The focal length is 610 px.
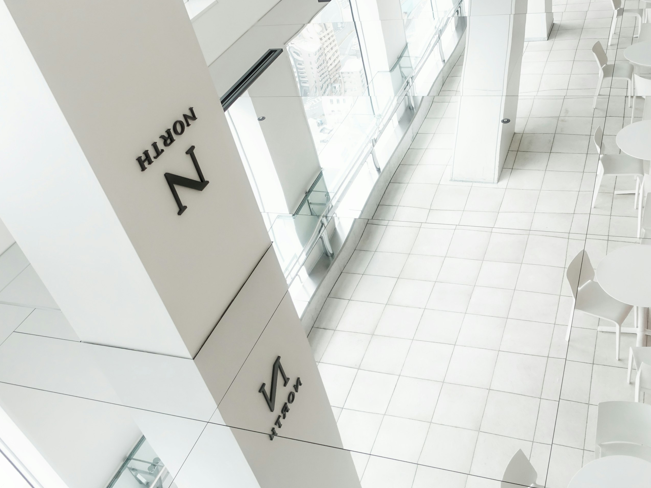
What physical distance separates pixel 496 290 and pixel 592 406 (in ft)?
12.6

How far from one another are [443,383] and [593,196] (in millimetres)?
2432

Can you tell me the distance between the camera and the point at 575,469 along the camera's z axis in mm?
3097

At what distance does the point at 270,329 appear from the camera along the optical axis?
3657mm

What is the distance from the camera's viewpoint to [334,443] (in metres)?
4.63

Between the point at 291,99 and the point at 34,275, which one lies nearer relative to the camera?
the point at 34,275

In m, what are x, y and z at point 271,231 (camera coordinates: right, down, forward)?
(-0.45, -0.11, 5.27)

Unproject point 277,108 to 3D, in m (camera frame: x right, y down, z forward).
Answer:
(-0.46, -1.35, 6.06)

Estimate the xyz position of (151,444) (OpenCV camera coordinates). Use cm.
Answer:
(-90, 105, 333)

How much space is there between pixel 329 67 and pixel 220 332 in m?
4.24

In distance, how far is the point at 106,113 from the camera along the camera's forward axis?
7.80ft

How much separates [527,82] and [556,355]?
5246 millimetres

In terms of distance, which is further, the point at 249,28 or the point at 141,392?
the point at 249,28

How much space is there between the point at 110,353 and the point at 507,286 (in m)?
4.87

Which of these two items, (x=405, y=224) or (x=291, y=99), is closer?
(x=291, y=99)

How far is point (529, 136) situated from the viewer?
8.54m

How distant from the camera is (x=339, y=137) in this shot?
21.8 feet

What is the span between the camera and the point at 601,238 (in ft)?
15.1

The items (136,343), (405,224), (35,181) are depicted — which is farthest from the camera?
(405,224)

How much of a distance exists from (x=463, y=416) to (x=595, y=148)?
108 inches

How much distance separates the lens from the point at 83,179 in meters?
2.37

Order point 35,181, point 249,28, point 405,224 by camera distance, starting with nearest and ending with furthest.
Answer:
1. point 35,181
2. point 249,28
3. point 405,224

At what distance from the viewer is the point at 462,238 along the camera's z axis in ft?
25.0
